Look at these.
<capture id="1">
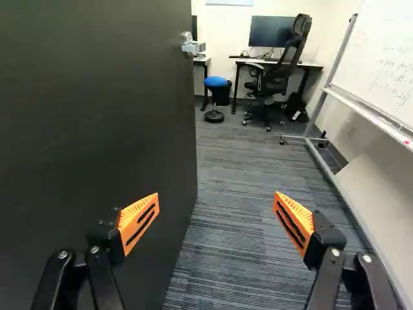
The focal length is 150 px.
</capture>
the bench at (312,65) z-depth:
7.3 ft
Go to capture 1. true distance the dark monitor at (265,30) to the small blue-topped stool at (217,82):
3.5 ft
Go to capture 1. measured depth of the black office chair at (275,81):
6.5 ft
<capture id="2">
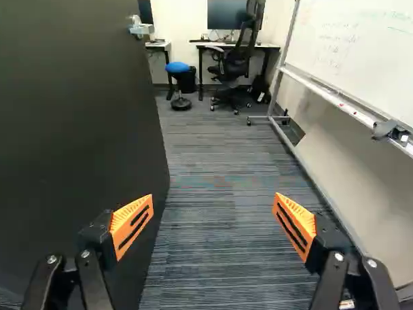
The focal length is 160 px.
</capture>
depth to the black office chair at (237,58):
6.8 ft
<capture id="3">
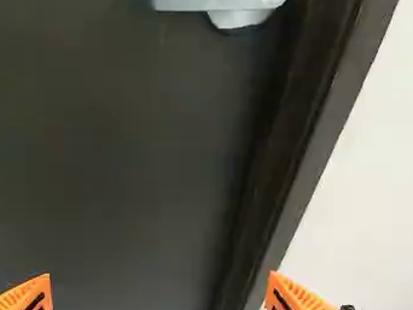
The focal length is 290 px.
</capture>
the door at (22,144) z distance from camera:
1.1 ft
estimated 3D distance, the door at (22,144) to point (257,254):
1.3 ft
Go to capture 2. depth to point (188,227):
3.4 ft
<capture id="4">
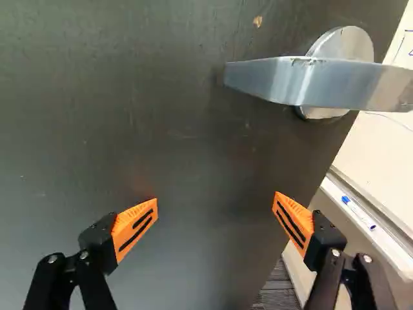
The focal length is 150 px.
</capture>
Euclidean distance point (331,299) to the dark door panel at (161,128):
0.7 ft
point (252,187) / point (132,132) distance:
0.6 ft
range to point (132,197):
0.7 ft
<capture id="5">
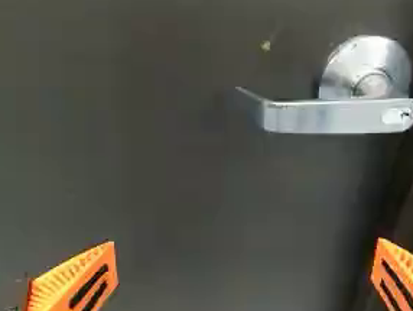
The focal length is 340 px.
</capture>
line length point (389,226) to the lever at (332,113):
0.7 ft
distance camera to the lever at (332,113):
0.8 ft
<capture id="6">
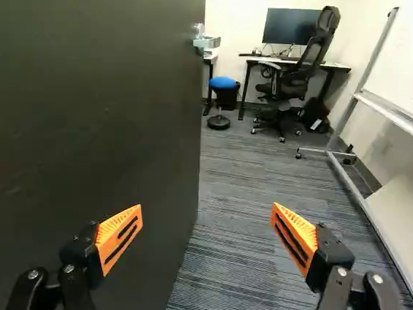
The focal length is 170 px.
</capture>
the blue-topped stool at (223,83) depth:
6.9 ft
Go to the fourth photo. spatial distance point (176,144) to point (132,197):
0.3 ft
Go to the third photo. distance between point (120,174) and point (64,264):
0.7 ft
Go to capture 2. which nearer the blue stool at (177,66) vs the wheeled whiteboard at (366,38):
the wheeled whiteboard
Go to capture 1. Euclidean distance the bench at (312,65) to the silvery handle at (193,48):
8.3 ft
